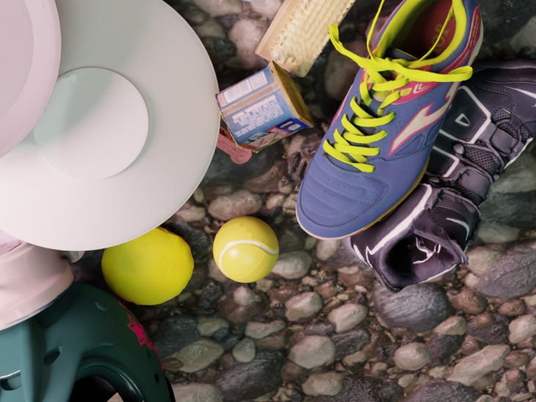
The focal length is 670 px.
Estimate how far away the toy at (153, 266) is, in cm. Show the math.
Endpoints: (108, 285), (191, 251)
Physical size ≈ 9.2 cm
Apparent size = sqrt((191 - 108)^2 + (285 - 251)^2) = 90 px
Distance from the camera = focal length * physical size / apparent size = 670 * 9.2 / 90 = 68.5 cm
